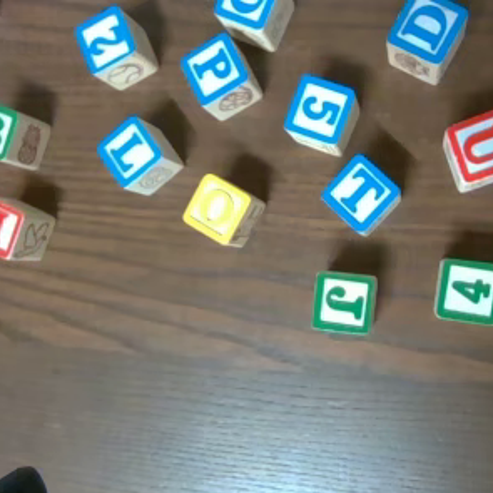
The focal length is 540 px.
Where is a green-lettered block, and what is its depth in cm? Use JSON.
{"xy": [468, 303], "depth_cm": 27.0}
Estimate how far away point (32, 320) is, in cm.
35.0
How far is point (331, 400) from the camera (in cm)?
31.6
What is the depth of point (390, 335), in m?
0.308
